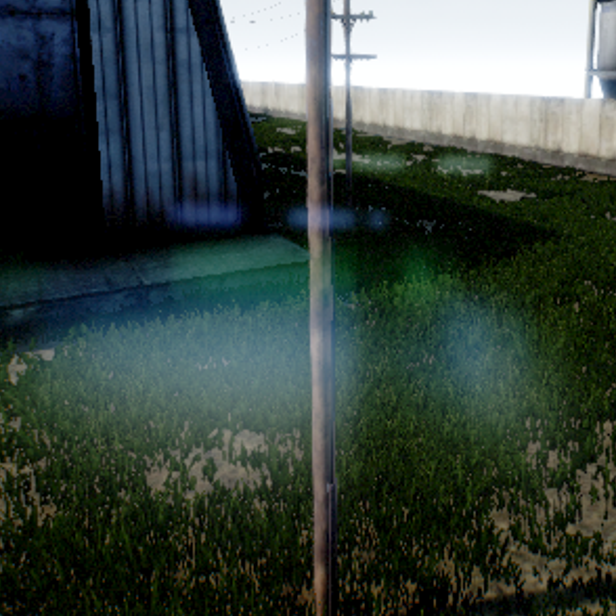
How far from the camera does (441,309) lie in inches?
569

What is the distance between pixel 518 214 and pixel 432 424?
14.4 metres

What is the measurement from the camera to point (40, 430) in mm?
10528

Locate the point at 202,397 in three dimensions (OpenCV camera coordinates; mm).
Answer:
(-1680, 1331, 11557)

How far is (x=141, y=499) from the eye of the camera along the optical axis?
858cm

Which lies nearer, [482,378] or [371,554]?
[371,554]

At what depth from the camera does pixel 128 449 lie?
1033 centimetres

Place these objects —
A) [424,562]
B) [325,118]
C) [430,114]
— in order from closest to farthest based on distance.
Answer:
[325,118] < [424,562] < [430,114]

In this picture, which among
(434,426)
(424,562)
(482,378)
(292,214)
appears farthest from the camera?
(292,214)

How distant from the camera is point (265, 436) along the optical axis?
34.5ft

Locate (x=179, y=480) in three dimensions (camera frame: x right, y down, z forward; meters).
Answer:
(-1.68, 2.20, 9.72)

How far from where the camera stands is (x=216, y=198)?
19.0m

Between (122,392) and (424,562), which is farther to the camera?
(122,392)

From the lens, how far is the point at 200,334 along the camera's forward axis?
13.9 m

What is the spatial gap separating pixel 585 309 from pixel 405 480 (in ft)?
24.7

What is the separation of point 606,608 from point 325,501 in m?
3.01

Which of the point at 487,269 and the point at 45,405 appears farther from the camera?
the point at 487,269

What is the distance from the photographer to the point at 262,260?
55.7ft

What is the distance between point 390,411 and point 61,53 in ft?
39.7

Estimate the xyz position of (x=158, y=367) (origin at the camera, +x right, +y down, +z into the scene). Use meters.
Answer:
(-2.58, 0.92, 12.36)

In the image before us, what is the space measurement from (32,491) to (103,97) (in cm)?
1072

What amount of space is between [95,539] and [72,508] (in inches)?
29.3

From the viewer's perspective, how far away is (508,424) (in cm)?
1035
